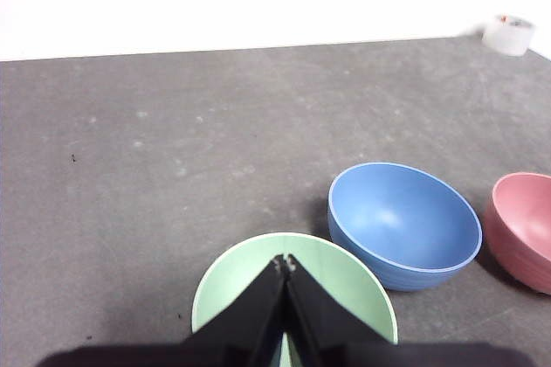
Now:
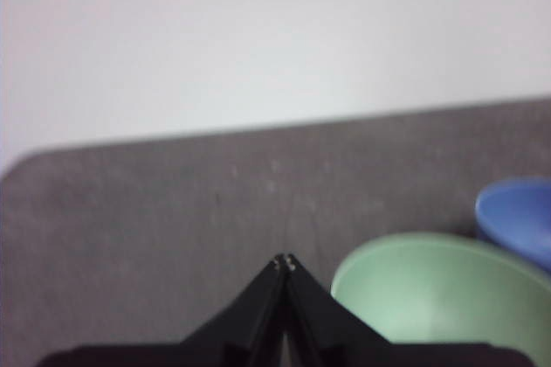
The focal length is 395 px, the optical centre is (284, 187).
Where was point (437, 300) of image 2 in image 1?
hidden
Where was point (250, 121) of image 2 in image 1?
[109, 46]
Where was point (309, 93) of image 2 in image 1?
[180, 17]
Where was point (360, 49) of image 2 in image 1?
out of view
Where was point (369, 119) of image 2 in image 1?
[246, 52]
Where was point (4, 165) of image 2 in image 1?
out of view
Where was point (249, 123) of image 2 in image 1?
[108, 48]
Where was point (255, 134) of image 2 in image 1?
[117, 63]
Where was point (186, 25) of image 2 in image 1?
out of view
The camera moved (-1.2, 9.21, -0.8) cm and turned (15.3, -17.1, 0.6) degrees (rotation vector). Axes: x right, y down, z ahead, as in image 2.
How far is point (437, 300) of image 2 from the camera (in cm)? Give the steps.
In image 1: hidden, so can't triangulate
Estimated depth ≈ 32.5 cm
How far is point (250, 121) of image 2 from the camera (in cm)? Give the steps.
In image 1: (109, 46)
Lens distortion: small
Without the rotation = (109, 46) rotated by (-15.3, 17.1, -0.6) degrees = (242, 165)
Shift in y = 165 − 121 = 44 px
Pixels from centre = 165 − 187 = -22 px
Depth = (focal length × move down − pixels from centre × move ahead) ÷ shift = (395 × 9.21 − (-22) × (-0.8)) ÷ 44 = (3637.95 − 17.6) ÷ 44 = 3620.35 ÷ 44 = 82.3 cm
